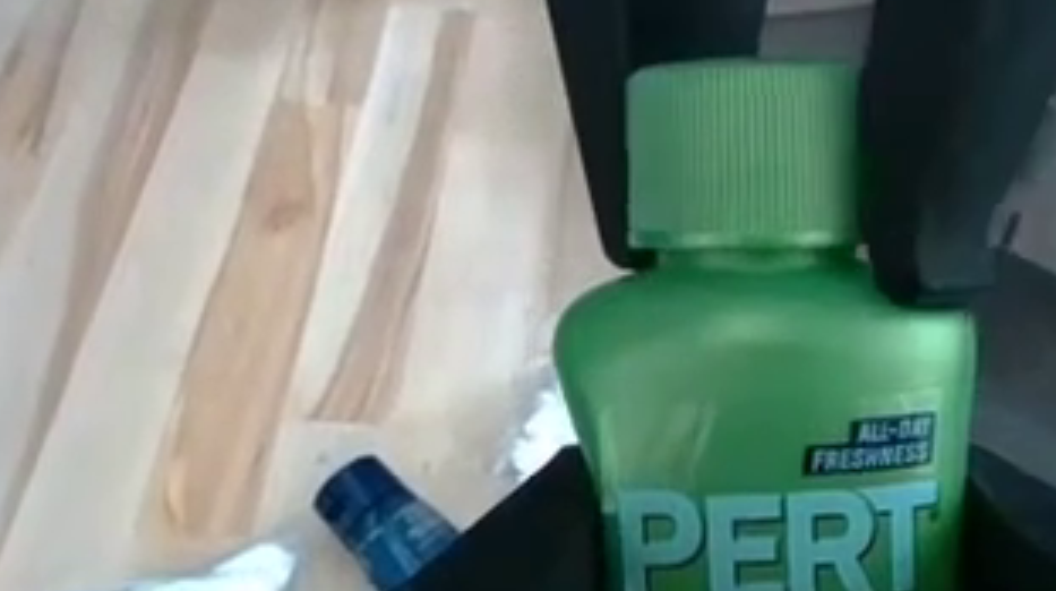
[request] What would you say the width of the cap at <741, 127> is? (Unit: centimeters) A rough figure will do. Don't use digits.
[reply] two centimetres
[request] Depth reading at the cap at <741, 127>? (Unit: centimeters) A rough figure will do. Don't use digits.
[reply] nine centimetres
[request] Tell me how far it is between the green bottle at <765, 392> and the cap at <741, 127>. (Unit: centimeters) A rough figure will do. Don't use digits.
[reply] two centimetres
